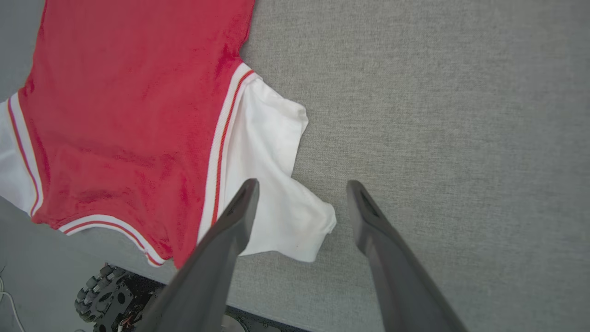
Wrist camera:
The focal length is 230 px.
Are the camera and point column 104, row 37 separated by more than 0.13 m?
yes

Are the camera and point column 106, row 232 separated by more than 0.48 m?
no

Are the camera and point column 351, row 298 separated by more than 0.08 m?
yes

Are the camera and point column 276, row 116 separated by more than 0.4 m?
no

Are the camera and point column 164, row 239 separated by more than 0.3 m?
no

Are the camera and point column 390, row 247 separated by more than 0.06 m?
yes

